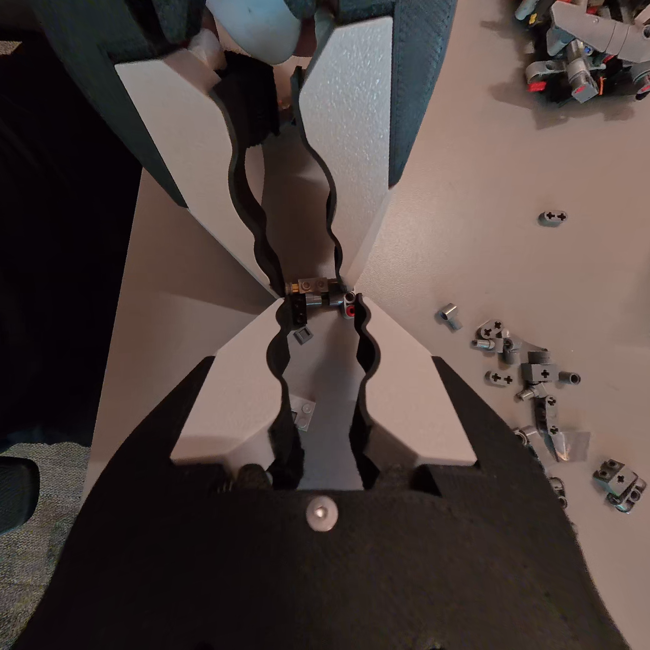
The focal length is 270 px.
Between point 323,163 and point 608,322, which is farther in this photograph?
point 608,322

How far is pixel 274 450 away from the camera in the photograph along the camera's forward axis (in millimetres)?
72

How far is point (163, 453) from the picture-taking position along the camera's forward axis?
0.206 feet

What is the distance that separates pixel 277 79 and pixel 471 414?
20.7 cm

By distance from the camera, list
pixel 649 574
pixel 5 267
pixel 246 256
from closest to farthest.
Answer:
pixel 246 256 → pixel 649 574 → pixel 5 267

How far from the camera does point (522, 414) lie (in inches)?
6.43

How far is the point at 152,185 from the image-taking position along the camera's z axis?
6.11 inches

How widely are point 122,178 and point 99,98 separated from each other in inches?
10.19

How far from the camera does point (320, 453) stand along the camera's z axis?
0.15 meters

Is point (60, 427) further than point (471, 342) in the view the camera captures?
Yes

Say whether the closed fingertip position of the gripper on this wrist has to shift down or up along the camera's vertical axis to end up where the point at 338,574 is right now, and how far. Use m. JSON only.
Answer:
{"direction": "down", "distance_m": 0.054}

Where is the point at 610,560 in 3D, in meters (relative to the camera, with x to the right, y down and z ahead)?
(0.169, 0.139, 0.161)

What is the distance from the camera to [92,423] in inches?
12.09

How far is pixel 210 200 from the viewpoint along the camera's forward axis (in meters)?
0.10

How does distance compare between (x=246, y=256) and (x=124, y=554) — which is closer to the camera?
(x=124, y=554)

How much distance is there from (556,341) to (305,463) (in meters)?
0.17

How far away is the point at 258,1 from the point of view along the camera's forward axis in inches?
2.91

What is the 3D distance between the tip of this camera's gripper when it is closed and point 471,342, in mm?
92

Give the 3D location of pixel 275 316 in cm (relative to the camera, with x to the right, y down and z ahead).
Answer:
(-2.1, -0.3, 11.3)

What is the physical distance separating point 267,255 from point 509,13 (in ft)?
0.77

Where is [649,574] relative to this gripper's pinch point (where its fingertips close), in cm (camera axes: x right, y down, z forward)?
(19.3, 16.3, 1.0)

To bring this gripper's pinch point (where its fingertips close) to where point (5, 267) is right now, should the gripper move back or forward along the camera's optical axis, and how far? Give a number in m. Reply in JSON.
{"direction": "forward", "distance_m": 0.047}

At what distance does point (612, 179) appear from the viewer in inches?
7.01

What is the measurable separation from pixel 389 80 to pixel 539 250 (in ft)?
0.51

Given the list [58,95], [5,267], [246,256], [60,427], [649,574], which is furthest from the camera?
[60,427]

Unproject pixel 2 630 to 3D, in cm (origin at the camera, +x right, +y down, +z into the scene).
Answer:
(-93.0, 88.1, 78.6)

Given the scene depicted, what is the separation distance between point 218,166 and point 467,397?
105mm
